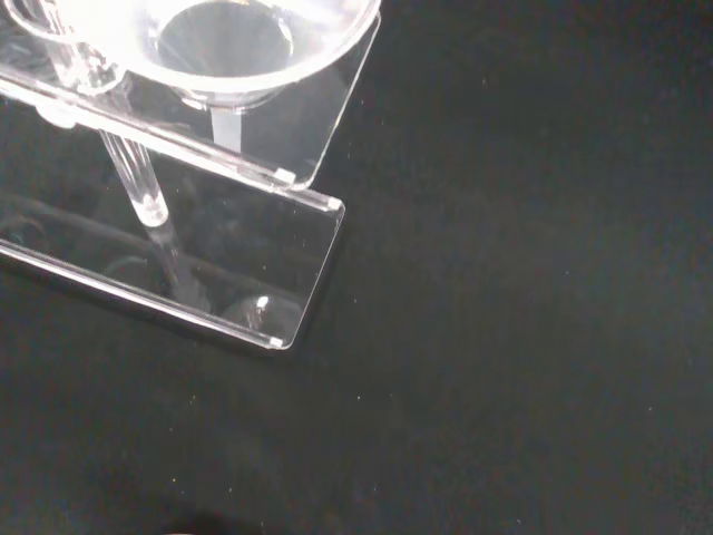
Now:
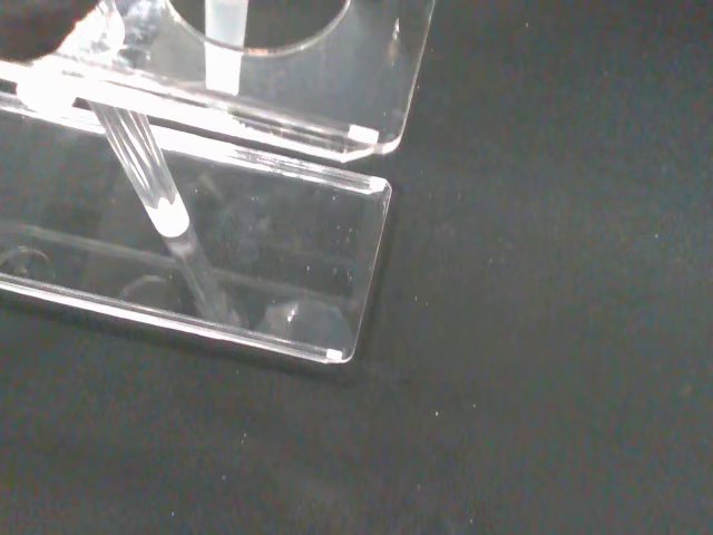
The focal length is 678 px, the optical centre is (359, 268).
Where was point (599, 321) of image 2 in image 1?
[506, 338]
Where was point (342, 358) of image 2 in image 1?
[282, 345]
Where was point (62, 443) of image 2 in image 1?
[39, 389]
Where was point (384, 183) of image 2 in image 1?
[340, 203]
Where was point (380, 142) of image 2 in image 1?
[295, 182]
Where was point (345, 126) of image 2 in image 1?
[274, 168]
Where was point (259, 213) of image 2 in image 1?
[229, 214]
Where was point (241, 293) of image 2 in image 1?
[205, 280]
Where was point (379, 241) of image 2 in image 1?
[329, 249]
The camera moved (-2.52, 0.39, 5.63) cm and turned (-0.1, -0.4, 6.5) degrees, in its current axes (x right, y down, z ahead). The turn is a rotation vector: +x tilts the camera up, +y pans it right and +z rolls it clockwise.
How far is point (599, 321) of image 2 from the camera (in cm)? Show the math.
Match in image 1: (506, 338)
Lens distortion: small
Without the rotation = (506, 338) rotated by (0.1, 0.4, -6.5) degrees = (518, 320)
Shift in x = 518 - 599 = -81 px
Pixels from centre = 518 - 359 = 159 px
Depth = (focal length · move right - pixels from centre · move ahead) / shift = (678 · (-2.52) - 159 · 5.63) / (-81) = (-1708.56 - 895.17) / (-81) = -2603.73 / (-81) = 32.1 cm
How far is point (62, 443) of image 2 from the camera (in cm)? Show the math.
Match in image 1: (39, 389)
Lens distortion: small
Without the rotation = (39, 389) rotated by (0.1, 0.4, -6.5) degrees = (60, 422)
Shift in y = 422 - 443 = -21 px
Pixels from centre = 422 - 268 = 154 px
Depth = (focal length · move down - pixels from centre · move ahead) / shift = (678 · 0.39 - 154 · 5.63) / (-21) = (264.42 - 867.02) / (-21) = -602.6 / (-21) = 28.7 cm
